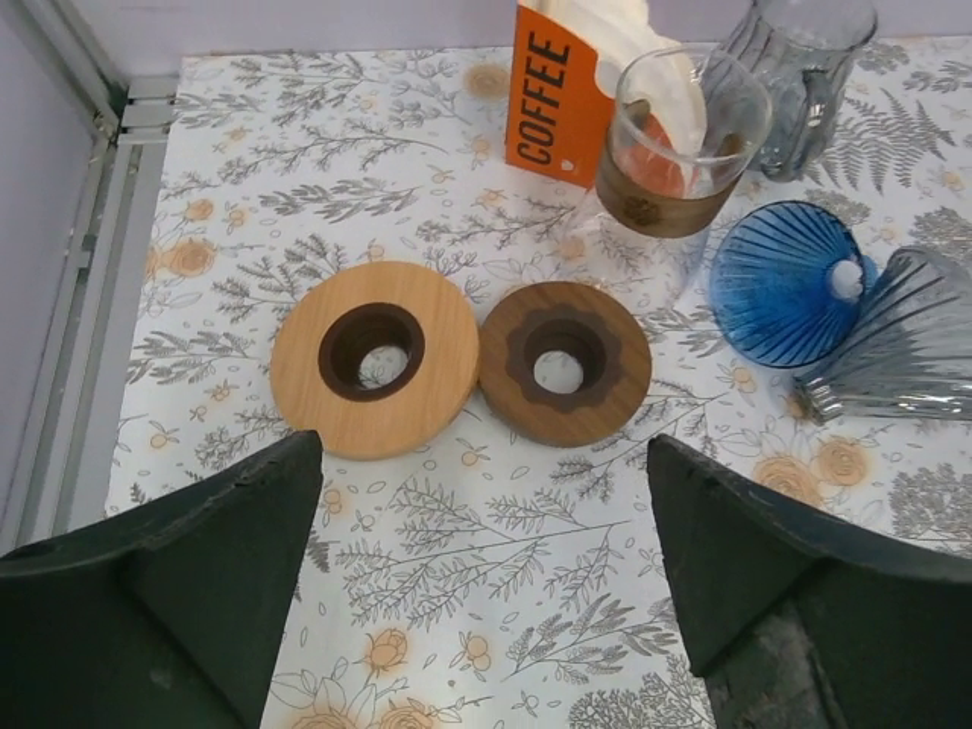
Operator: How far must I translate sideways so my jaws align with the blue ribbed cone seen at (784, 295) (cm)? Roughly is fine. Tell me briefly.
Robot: About 17 cm right.
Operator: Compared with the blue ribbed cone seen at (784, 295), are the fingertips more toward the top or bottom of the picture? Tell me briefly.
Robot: The fingertips are closer to the bottom edge than the blue ribbed cone seen at (784, 295).
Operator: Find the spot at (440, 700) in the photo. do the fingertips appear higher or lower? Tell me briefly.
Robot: In the photo, the fingertips appear higher than the spot at (440, 700).
